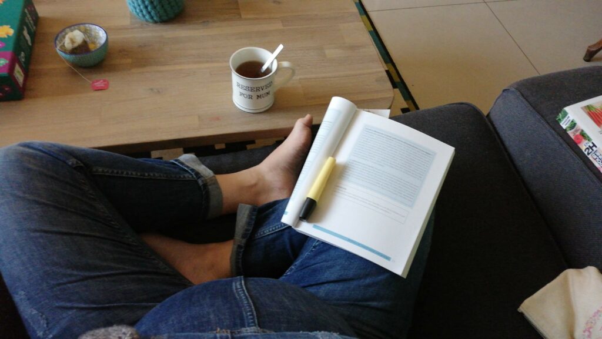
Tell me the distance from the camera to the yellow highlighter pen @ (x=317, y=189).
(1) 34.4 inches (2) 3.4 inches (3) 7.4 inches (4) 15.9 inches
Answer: 1
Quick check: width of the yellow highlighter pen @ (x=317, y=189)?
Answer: 0.7 inches
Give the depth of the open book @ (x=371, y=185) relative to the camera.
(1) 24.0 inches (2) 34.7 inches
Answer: 2
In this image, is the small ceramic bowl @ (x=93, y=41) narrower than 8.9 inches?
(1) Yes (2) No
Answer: 1
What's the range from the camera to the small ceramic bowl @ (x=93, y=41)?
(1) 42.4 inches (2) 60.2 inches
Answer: 1
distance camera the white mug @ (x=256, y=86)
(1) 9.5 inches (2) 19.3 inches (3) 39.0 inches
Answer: 3
